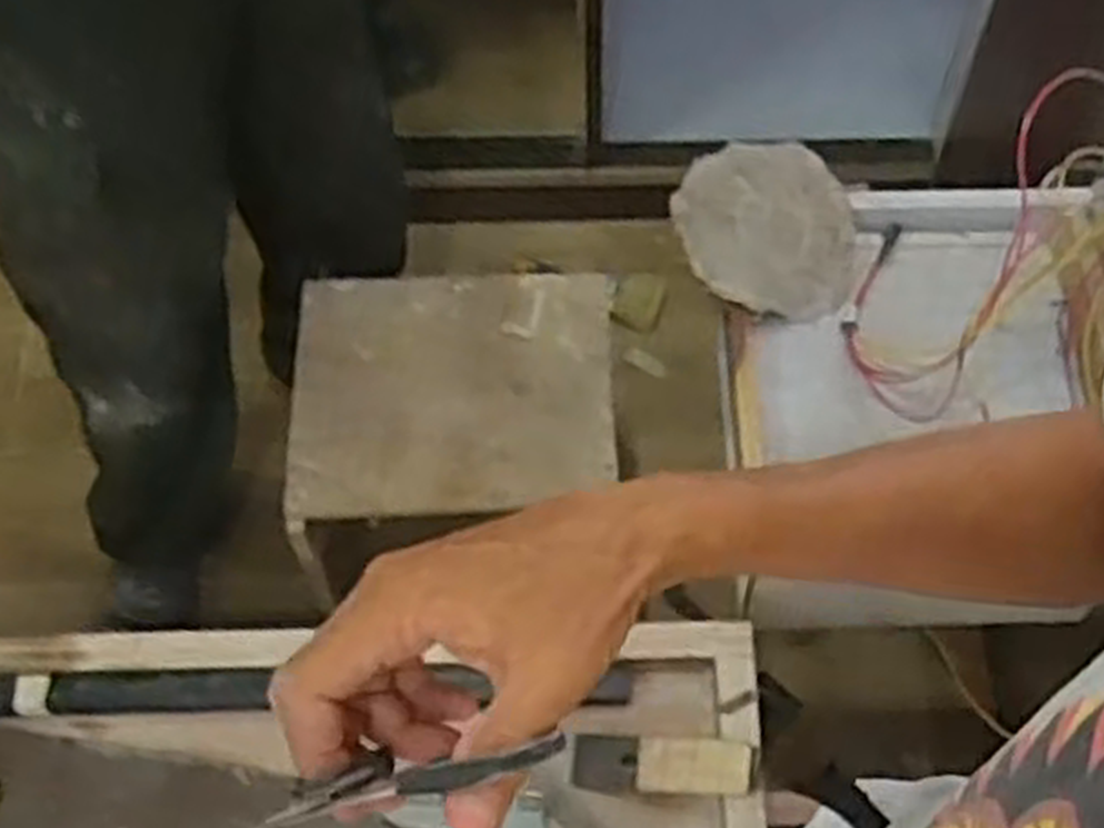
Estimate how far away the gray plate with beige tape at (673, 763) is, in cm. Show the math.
Opposite edges: (568, 763), (756, 771)
Actual size ≈ 16.9 cm
Apparent size = √((756 − 568)² + (771 − 763)²) = 188 px
Focal length ≈ 1220 px
Depth = focal length × actual size ÷ apparent size = 1220 × 16.9 ÷ 188 = 109.7 cm
